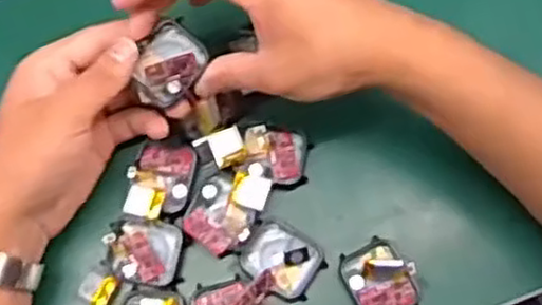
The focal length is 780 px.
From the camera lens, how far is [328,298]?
1.503 ft

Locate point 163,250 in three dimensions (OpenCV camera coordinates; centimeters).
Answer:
(-6.3, 5.8, 46.0)

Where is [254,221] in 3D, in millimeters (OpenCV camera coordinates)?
(-10, 40, 460)

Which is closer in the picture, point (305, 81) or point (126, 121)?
point (305, 81)

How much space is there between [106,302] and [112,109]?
0.112m

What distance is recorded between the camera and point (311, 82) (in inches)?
15.68

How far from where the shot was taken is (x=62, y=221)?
1.449 ft

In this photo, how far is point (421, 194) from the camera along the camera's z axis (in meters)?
0.474

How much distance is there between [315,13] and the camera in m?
0.386

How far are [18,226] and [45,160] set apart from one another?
39 millimetres

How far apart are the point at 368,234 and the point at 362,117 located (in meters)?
0.072

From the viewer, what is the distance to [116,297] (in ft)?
1.500

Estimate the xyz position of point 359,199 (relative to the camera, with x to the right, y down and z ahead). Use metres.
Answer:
(0.054, 0.029, 0.473)

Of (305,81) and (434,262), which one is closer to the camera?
(305,81)

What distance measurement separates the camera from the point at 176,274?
45.6 centimetres

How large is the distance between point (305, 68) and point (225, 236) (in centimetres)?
11.6

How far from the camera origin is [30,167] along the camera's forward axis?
39.9 cm

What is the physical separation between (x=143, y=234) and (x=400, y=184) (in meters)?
0.158

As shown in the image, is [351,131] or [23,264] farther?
[351,131]

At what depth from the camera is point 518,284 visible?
45.4cm
